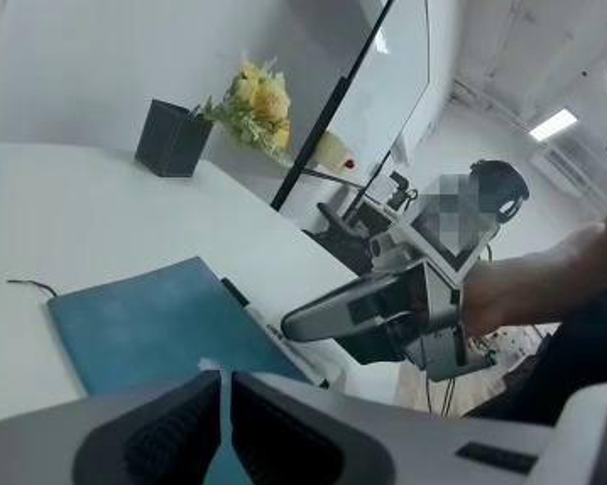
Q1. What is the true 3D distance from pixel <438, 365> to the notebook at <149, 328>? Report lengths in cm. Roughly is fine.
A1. 24

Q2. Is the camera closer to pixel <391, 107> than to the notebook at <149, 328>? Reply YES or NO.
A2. NO

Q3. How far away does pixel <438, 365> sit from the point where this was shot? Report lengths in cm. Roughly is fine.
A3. 20

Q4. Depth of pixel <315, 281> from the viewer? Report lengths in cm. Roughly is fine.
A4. 40

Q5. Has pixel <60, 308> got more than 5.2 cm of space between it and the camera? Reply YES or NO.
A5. YES

